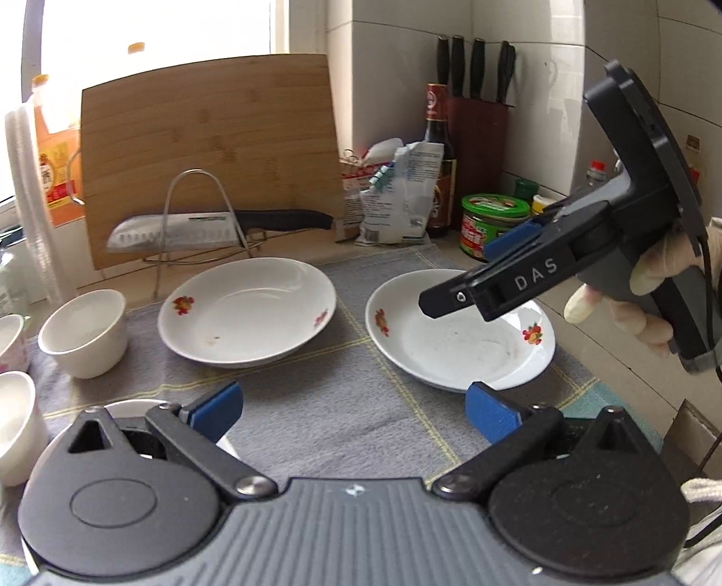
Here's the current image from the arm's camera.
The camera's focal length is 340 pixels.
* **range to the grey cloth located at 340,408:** 25.8 cm
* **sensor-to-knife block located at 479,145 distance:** 49.6 cm
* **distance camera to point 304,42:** 48.1 cm
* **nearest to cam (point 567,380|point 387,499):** Point 387,499
